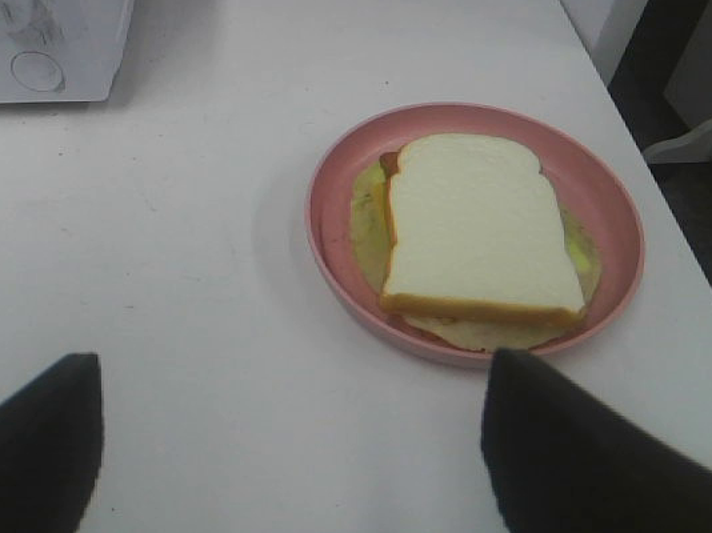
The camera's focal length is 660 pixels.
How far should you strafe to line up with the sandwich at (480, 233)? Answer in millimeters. Right 113 millimeters.
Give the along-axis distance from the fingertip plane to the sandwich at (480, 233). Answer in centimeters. 25.3 centimeters.
